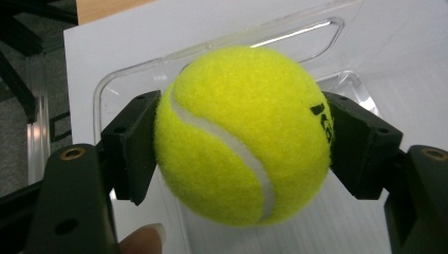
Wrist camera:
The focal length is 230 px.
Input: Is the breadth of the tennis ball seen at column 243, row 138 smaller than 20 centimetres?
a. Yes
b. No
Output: a
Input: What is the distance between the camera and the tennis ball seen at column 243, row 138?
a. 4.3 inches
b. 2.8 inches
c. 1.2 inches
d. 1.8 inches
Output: b
